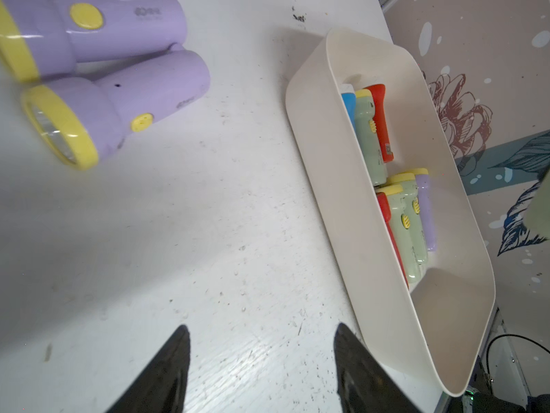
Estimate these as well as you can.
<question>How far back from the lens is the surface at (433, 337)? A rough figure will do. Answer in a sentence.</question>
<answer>It's about 31 cm away.</answer>
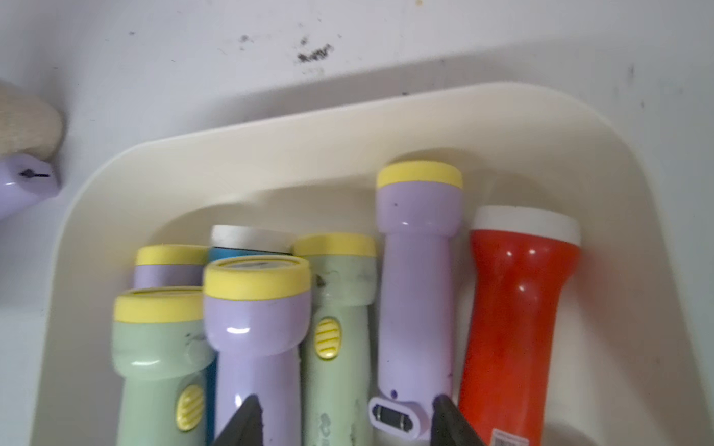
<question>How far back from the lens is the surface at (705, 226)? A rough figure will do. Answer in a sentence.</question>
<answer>It's about 18 cm away.</answer>
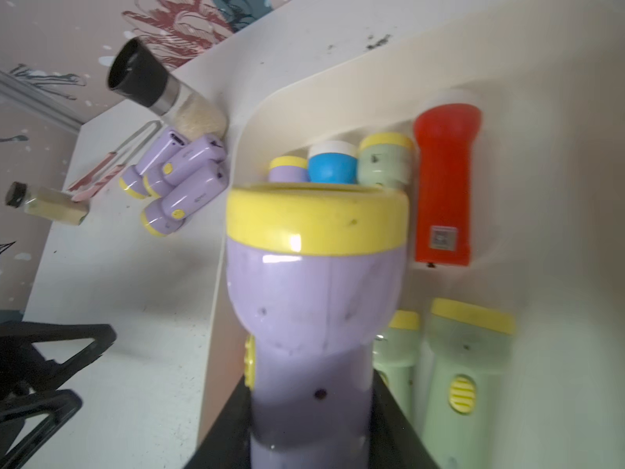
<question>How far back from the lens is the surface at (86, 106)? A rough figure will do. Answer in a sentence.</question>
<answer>It's about 66 cm away.</answer>
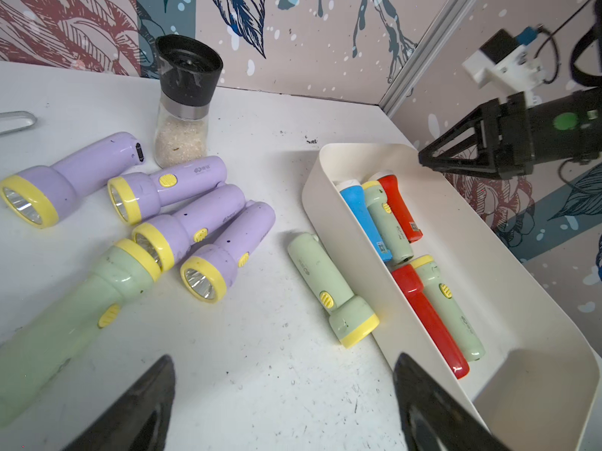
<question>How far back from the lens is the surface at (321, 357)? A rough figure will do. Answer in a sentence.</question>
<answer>It's about 26 cm away.</answer>
